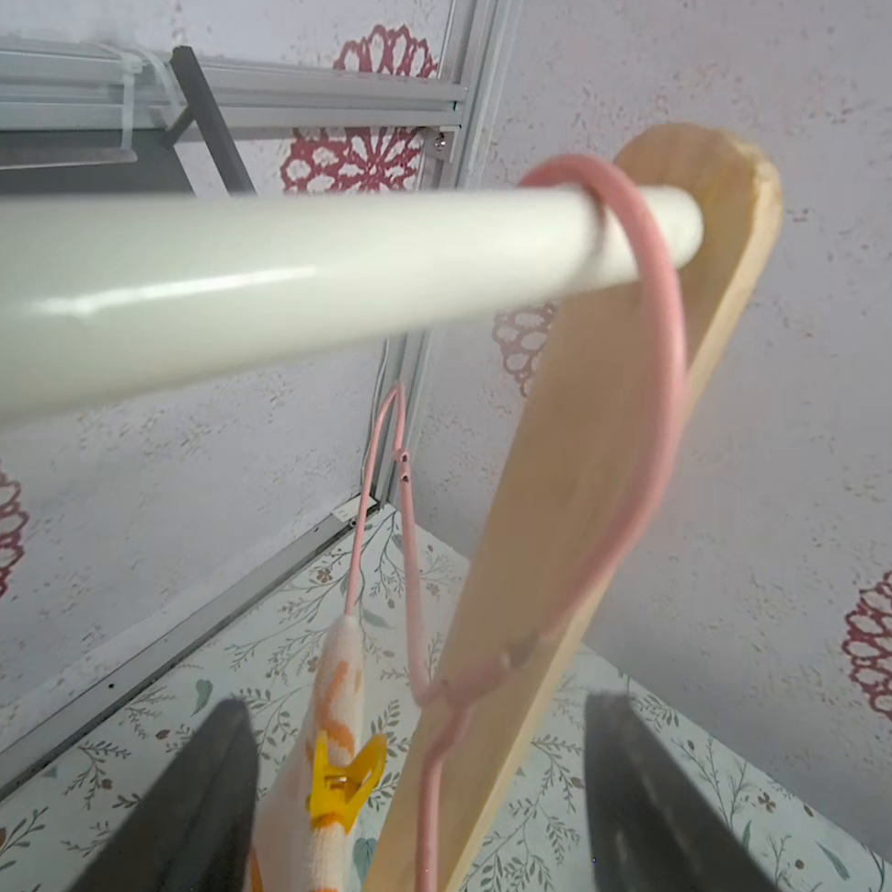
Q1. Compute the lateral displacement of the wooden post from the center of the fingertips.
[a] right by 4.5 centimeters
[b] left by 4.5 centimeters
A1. [a]

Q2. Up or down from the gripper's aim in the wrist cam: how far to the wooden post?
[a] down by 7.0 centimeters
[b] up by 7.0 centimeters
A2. [b]

